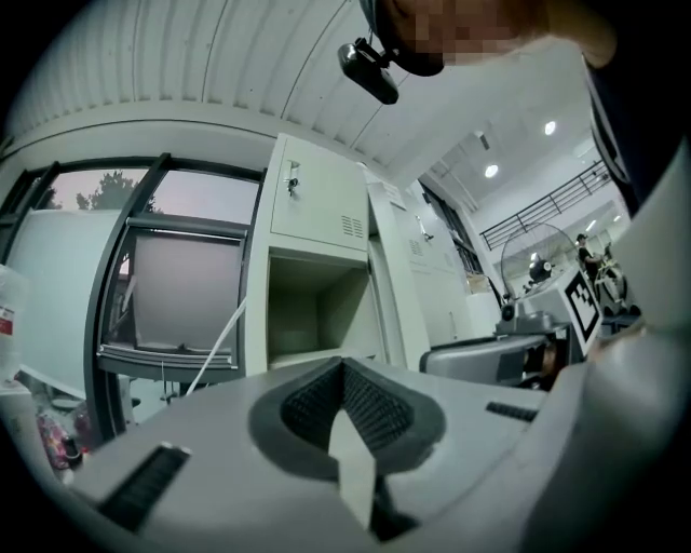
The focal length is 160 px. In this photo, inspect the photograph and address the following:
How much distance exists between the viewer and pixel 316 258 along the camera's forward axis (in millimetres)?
353

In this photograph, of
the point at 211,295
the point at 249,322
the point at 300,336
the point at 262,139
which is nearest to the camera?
the point at 249,322

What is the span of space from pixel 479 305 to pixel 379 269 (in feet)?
2.226

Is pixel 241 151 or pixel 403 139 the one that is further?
pixel 403 139

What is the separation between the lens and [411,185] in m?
2.272

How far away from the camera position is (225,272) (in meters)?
0.852

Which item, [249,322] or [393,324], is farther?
[393,324]

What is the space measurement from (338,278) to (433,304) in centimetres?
33.3

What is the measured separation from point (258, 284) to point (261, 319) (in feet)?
0.188

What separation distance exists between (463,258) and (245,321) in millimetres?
4361

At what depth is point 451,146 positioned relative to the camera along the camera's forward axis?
3.676 feet

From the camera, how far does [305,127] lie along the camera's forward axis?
113.1 centimetres

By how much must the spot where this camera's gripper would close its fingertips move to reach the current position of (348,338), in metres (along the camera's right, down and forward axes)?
(0.002, 0.143, 0.388)

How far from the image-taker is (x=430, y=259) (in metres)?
0.613

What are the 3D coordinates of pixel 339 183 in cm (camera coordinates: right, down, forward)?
(-1.7, -29.8, 47.6)

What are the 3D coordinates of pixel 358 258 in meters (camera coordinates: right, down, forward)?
(0.034, -0.045, 0.396)

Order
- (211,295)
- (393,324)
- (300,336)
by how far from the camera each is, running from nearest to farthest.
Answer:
1. (393,324)
2. (300,336)
3. (211,295)

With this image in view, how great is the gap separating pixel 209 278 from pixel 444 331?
46.52 inches

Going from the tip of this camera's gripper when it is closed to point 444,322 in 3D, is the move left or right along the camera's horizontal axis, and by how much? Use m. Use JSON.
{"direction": "right", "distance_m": 0.340}

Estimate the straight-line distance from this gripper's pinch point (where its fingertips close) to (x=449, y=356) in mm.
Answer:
66

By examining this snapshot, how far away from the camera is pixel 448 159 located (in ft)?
11.256

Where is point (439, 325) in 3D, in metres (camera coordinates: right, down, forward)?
(0.316, 0.162, 0.487)

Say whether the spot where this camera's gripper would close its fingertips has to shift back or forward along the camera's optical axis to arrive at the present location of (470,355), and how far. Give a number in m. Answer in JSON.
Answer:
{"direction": "back", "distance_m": 0.021}

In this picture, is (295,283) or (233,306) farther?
(233,306)

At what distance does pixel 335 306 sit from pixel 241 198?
3.903 feet

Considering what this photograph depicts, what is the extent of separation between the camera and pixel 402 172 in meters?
1.462

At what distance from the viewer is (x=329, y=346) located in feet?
1.951
